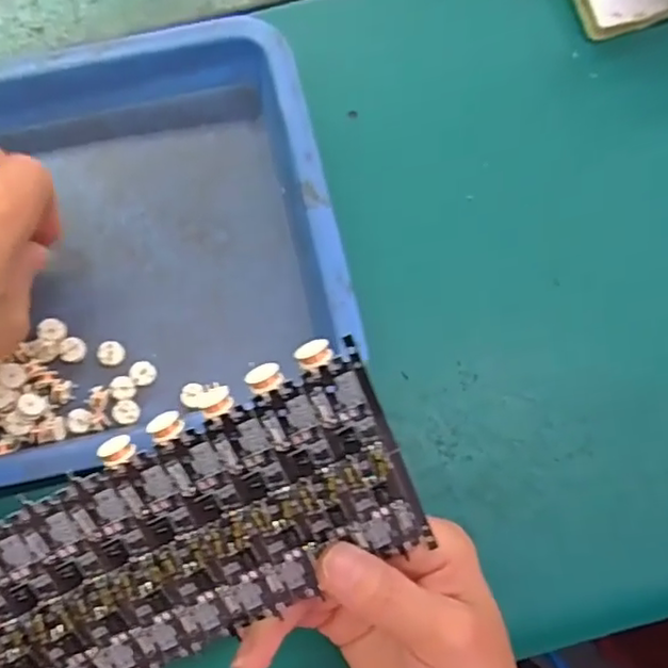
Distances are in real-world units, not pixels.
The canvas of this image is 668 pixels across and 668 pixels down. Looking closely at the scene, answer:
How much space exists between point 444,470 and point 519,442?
0.034m

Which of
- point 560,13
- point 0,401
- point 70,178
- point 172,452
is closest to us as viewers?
point 172,452

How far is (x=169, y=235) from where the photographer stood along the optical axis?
0.974 ft

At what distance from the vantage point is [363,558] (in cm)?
21.0

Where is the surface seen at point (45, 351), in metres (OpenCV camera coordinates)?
(-0.119, 0.008, 0.268)

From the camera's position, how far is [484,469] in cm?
28.7

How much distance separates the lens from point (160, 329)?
0.930 feet

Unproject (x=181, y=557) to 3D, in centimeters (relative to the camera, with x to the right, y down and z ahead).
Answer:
(-4.8, 7.1, 20.0)

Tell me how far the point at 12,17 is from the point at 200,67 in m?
0.093

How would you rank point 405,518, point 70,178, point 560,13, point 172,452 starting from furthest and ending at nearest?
1. point 560,13
2. point 70,178
3. point 405,518
4. point 172,452

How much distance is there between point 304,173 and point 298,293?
0.048m

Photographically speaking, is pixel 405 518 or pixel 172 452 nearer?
pixel 172 452

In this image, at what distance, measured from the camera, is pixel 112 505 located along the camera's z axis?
191mm

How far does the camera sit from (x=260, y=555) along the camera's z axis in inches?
8.18

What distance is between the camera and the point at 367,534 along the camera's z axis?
216 millimetres

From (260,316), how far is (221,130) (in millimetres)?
89

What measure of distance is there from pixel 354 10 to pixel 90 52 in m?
0.123

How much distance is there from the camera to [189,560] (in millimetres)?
201

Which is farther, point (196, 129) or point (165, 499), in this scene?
point (196, 129)

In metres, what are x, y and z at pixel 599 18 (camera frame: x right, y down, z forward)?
(0.116, -0.137, 0.338)

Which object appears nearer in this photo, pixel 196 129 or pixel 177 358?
pixel 177 358

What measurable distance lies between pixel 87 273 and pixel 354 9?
175mm

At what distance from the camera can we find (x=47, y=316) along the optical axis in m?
0.274
